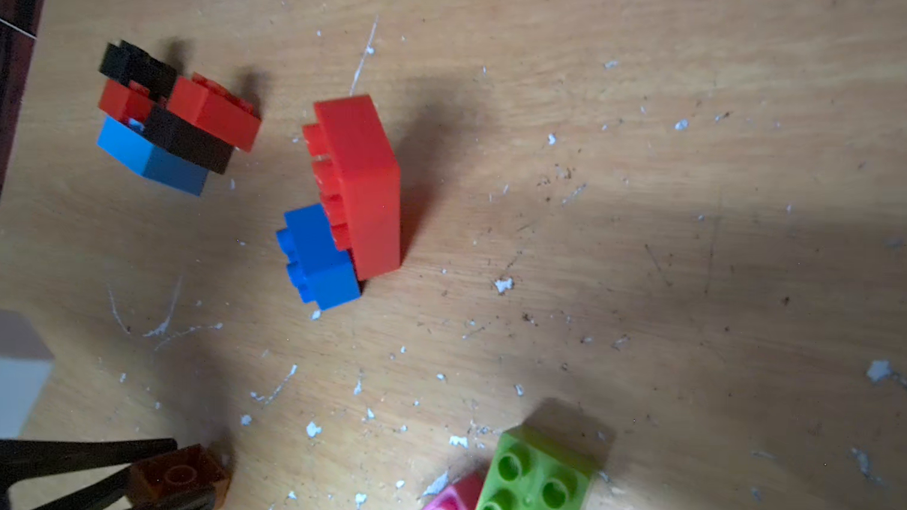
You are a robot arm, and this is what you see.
1. So the gripper opens to 5 cm. Is the blue brick at column 320, row 272 too wide for it?
(1) No (2) Yes
(1)
2. Relative to the blue brick at column 320, row 272, tell me if the green brick at column 536, row 484 is right or left in the image.
(1) left (2) right
(2)
3. Say whether the green brick at column 536, row 484 appears up or down from the blue brick at column 320, row 272 in the image.
(1) down (2) up
(1)
